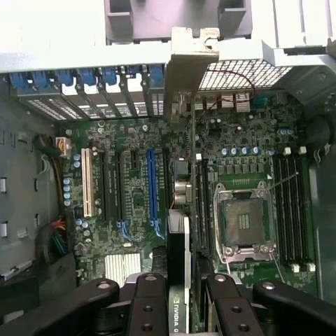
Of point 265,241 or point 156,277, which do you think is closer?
point 156,277

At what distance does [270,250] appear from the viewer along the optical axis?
35.2cm

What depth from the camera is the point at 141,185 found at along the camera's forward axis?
1.175ft

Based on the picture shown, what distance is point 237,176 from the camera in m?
0.36

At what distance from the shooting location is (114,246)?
1.153 ft

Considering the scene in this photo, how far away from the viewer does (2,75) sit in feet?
0.80

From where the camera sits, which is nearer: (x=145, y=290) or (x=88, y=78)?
(x=145, y=290)

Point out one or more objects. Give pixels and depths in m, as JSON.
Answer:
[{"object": "gpu", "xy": [180, 269], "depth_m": 0.129}, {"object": "motherboard", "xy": [125, 210], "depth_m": 0.354}, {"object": "processor socket", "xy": [244, 219], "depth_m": 0.356}]

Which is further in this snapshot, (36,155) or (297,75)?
(36,155)

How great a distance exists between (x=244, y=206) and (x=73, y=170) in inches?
8.89

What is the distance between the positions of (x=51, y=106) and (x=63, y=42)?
0.487 ft

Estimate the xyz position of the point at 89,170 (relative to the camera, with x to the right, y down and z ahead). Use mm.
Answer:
(-99, 4, 350)

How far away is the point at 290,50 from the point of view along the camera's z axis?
23.6 cm

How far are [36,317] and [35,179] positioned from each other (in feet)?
0.81

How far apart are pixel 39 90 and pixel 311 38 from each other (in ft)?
1.23

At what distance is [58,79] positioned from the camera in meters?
0.25

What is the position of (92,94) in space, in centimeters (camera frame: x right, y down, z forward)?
(-7.3, -7.1, 26.6)

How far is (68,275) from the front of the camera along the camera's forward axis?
0.31 meters
